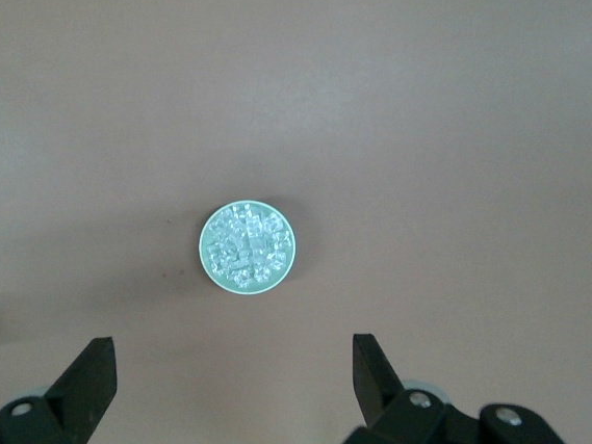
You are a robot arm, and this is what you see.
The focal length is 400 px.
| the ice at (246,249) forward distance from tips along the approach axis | 41 centimeters |
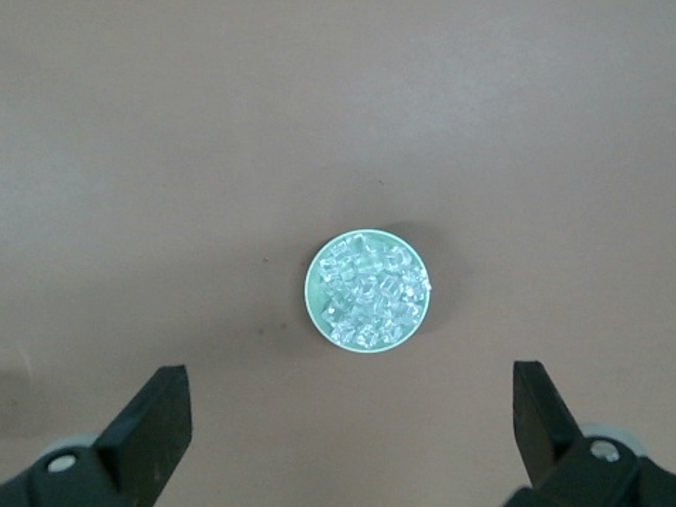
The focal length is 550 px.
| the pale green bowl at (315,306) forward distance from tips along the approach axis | 42 centimeters |
